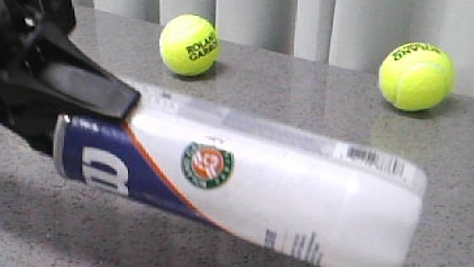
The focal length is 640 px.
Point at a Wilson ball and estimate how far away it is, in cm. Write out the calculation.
Position in the image: (188, 43)
Endpoints: (189, 15), (189, 75)
Span in pixels = 75 - 15 = 60 px
Actual span ≈ 6.6 cm
Distance from the camera = focal length * actual span / span in pixels = 640 * 6.6 / 60 = 70.4 cm
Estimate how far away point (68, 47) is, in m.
0.378
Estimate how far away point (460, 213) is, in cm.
49.6
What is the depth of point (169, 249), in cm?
46.7
